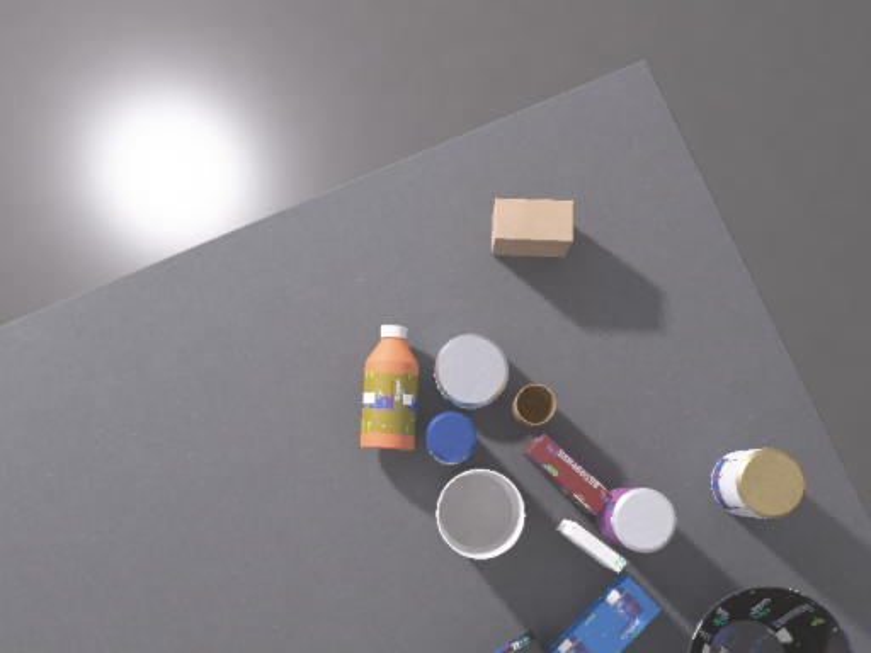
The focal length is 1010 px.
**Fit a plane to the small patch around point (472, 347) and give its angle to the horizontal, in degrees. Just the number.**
0

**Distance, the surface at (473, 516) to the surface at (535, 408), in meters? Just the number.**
0.14

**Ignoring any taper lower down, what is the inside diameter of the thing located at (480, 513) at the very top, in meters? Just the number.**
0.09

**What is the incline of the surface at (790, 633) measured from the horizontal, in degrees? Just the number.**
50

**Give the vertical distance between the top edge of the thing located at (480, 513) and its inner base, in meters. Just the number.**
0.13

